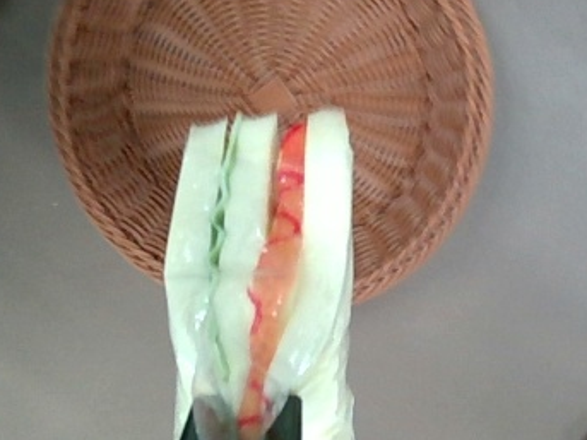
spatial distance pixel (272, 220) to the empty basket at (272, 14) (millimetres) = 318
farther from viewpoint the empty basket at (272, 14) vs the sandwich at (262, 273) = empty basket
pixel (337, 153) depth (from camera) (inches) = 6.9
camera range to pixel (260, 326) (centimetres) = 14.8
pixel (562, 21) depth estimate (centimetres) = 43.3
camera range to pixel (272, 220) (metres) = 0.165
